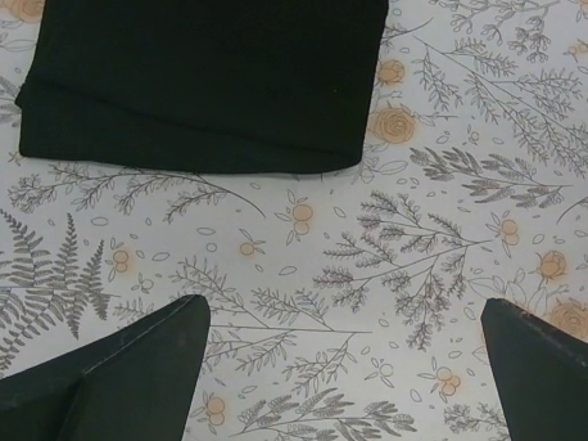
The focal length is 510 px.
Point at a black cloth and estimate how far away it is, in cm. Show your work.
Location: (207, 54)
Edge pixels: (35, 54), (376, 54)
Apparent size = 376 - 35 = 341 px
Real size ≈ 22.0 cm
Distance from the camera = focal length × real size / apparent size = 510 × 22.0 / 341 = 32.9 cm
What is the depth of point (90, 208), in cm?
31.8
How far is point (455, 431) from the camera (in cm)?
31.3
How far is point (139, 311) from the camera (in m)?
0.310
